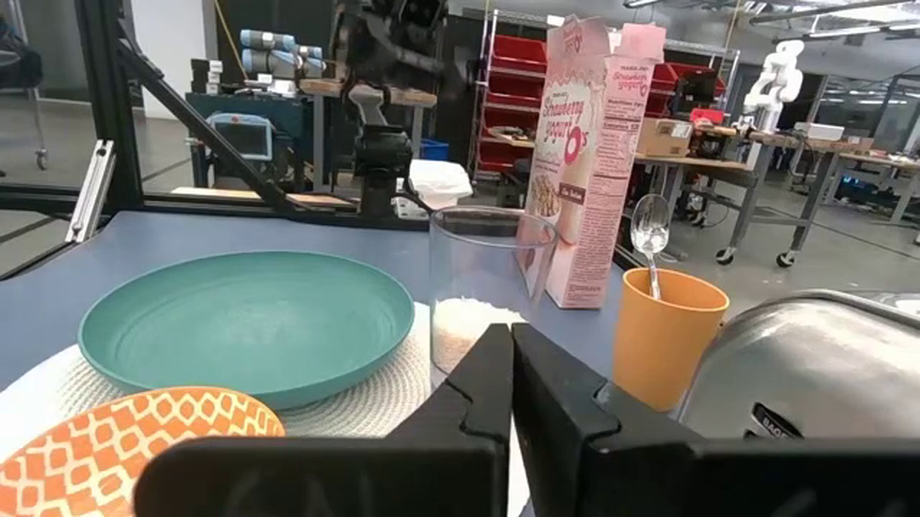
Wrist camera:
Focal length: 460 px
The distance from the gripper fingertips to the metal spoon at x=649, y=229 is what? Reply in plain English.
From the end effector fingertips to the metal spoon at x=649, y=229 it is 0.315 m.

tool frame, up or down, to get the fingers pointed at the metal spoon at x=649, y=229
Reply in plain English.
For pointing at the metal spoon at x=649, y=229, the required vertical shift in the gripper's frame is down.

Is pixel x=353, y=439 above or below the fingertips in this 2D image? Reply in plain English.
Pixel x=353, y=439 appears below the fingertips in the 2D image.

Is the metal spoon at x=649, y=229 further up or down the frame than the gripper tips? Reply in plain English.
In the frame, the metal spoon at x=649, y=229 appears further up.

